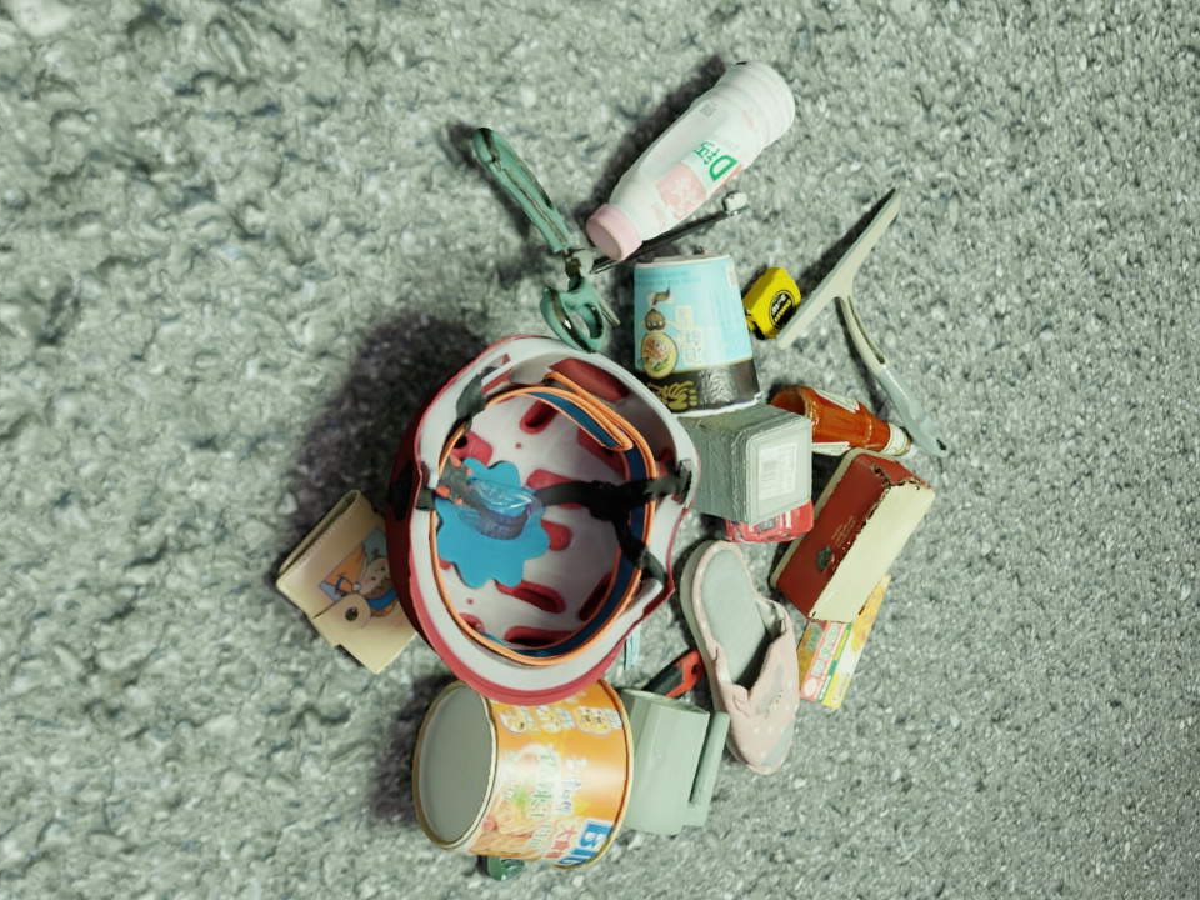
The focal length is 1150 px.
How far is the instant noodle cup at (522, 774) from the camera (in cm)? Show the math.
Edges: (412, 774), (632, 774)
True size across the view ≈ 16.5 cm
Size in the image = 632 - 412 = 220 px
Depth = focal length * true size / size in the image = 1150 * 16.5 / 220 = 86.2 cm
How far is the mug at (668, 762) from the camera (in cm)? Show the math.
Edges: (674, 699), (674, 835)
True size across the view ≈ 11.8 cm
Size in the image = 835 - 699 = 136 px
Depth = focal length * true size / size in the image = 1150 * 11.8 / 136 = 99.8 cm
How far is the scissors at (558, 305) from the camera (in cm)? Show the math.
Edges: (501, 136), (594, 353)
True size across the view ≈ 16.1 cm
Size in the image = sqrt((594 - 501)^2 + (353 - 136)^2) = 236 px
Depth = focal length * true size / size in the image = 1150 * 16.1 / 236 = 78.5 cm
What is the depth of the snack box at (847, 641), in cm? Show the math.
Edges: (887, 575), (833, 708)
True size across the view ≈ 15.2 cm
Size in the image = sqrt((887 - 833)^2 + (708 - 575)^2) = 144 px
Depth = focal length * true size / size in the image = 1150 * 15.2 / 144 = 121.4 cm
